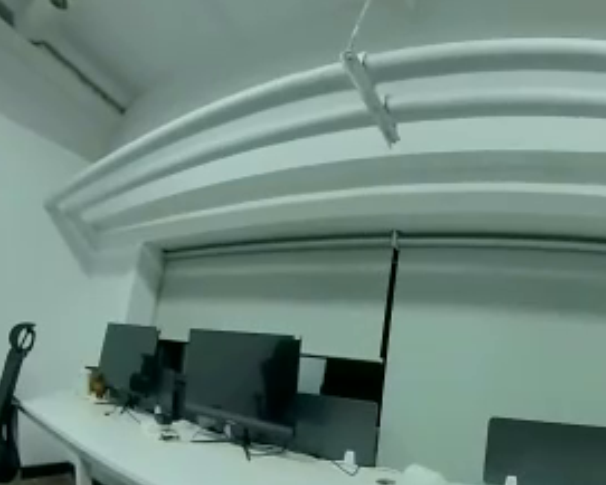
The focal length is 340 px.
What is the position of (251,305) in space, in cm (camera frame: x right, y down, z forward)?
(-30.4, 34.9, 203.9)

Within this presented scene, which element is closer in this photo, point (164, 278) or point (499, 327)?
point (499, 327)

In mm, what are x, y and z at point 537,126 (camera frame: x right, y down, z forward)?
(878, -536, 1178)

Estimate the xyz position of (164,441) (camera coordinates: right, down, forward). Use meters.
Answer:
(-0.619, 0.746, 1.278)

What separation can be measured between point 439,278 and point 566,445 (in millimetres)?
913

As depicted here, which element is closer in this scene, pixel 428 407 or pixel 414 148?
pixel 428 407

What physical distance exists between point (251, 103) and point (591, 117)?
1214 mm

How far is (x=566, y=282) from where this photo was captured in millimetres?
1119

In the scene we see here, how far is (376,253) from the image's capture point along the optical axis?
169.5cm

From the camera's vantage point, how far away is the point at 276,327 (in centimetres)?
187.6

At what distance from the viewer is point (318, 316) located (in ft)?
5.721

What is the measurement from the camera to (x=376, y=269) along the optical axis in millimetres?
1660

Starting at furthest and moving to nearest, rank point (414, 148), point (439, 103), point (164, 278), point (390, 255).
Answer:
point (164, 278) > point (390, 255) > point (414, 148) > point (439, 103)

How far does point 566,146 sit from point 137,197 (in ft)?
8.484

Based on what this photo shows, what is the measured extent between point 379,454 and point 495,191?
50.00 inches

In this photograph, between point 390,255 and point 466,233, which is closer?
point 466,233

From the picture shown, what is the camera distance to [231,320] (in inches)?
82.34

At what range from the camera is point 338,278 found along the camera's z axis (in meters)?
1.764

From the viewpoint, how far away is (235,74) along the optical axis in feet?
8.222

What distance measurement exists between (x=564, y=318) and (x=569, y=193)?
52.2 centimetres

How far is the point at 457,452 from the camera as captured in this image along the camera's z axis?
1.096m

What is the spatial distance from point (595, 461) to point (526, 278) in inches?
32.22

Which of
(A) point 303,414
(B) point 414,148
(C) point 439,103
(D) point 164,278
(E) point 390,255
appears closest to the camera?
(C) point 439,103
